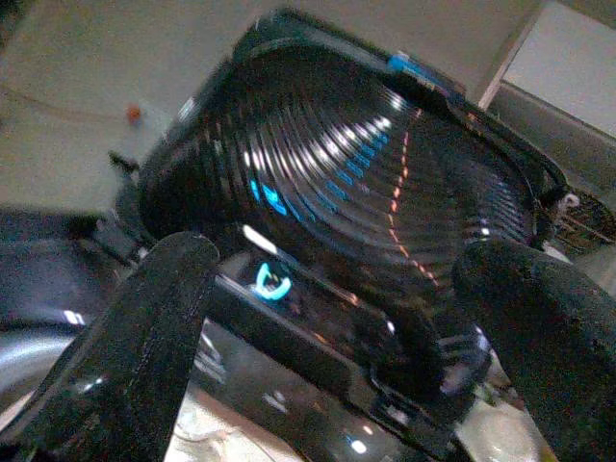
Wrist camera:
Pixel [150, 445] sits 66 mm from the camera.
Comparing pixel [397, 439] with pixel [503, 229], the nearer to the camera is pixel [397, 439].
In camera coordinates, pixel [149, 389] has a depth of 65 mm.
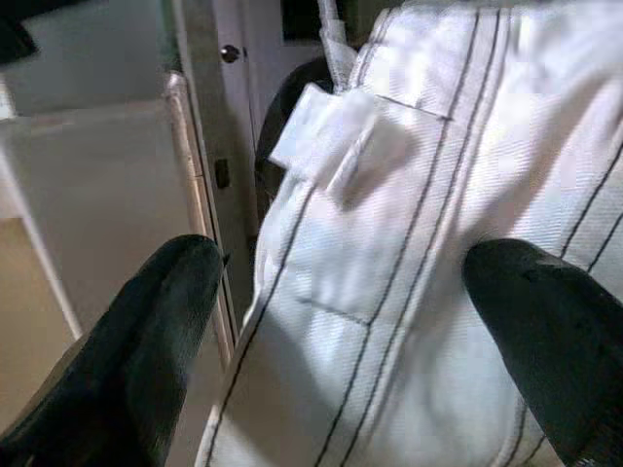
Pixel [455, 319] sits 103 mm from the camera.
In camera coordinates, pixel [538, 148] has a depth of 97 mm.
